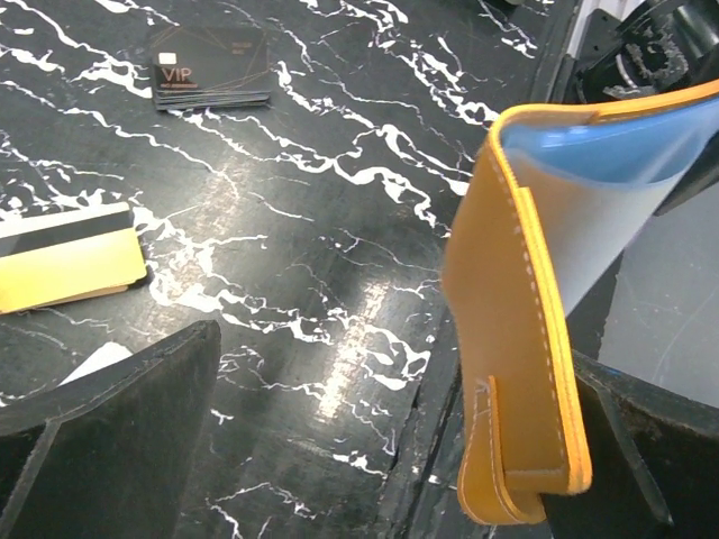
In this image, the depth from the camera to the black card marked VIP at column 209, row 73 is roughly 36.7 centimeters.
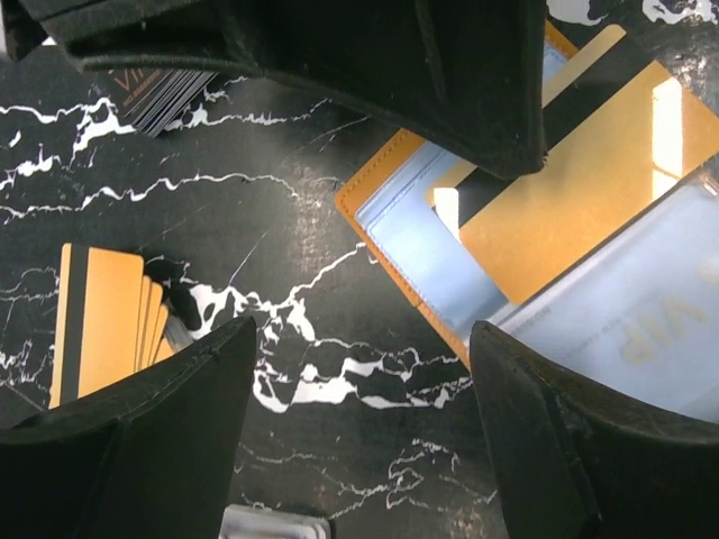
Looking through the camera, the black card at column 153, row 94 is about 22.2 centimeters away.
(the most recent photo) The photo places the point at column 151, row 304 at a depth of 22.6 centimeters.
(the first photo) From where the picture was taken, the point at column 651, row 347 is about 44.9 centimeters away.
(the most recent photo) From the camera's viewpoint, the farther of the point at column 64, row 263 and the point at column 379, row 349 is the point at column 64, row 263.
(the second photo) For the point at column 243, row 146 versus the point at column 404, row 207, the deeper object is the point at column 243, row 146.
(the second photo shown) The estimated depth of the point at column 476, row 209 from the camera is 17.4 centimeters.
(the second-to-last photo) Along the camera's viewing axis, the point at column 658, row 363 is 44.9 centimeters out.
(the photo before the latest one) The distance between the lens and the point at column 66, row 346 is 32.7 centimeters.
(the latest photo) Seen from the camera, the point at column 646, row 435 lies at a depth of 6.2 centimeters.
